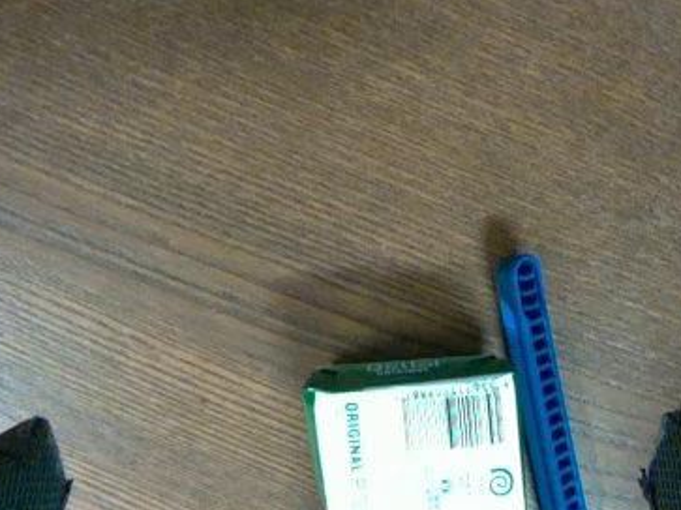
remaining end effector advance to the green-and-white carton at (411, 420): 47 millimeters
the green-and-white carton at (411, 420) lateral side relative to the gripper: right
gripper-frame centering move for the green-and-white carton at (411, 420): right: 13 millimeters, then down: 38 millimeters
